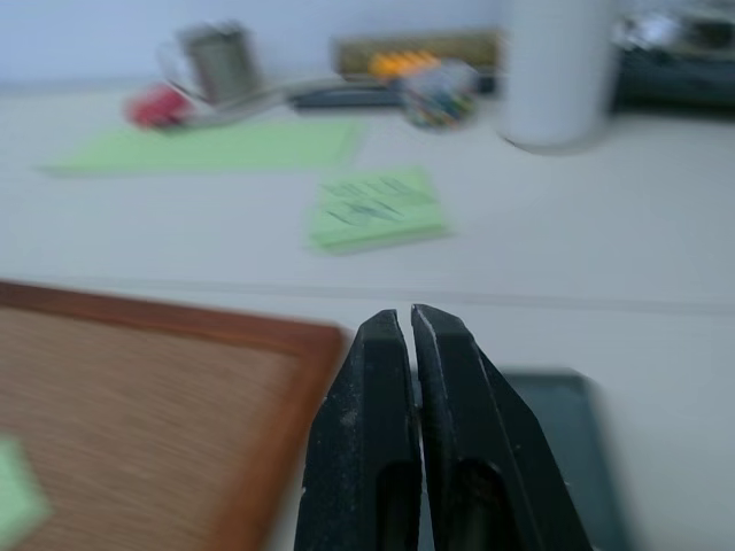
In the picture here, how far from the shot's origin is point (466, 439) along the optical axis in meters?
0.061

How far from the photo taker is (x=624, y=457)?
6.28 inches

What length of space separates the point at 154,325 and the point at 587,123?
1.057 ft

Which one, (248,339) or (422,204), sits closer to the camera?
(248,339)

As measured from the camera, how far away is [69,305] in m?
0.247

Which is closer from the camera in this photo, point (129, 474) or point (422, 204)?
point (129, 474)

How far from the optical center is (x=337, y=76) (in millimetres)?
565

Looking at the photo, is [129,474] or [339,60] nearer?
[129,474]

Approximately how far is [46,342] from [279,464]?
0.148 metres

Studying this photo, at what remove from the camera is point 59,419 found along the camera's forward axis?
0.189m

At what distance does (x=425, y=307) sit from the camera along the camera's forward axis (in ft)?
0.312

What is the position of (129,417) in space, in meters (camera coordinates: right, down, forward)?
(-0.096, 0.058, 0.187)

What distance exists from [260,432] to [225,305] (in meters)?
0.089

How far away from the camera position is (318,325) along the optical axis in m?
0.217

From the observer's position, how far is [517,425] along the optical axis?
6.6 centimetres

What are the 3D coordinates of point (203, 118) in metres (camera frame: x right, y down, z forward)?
(-0.167, -0.170, 0.482)

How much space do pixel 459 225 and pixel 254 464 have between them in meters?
0.188

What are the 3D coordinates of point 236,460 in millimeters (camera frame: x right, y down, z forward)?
(-46, 68, 167)

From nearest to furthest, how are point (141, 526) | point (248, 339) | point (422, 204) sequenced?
point (141, 526)
point (248, 339)
point (422, 204)

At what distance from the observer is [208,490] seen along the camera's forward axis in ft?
0.524

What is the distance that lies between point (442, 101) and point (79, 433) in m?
0.342

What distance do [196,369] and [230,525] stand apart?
0.246 feet

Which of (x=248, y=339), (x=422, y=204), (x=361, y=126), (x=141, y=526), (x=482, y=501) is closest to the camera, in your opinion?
(x=482, y=501)
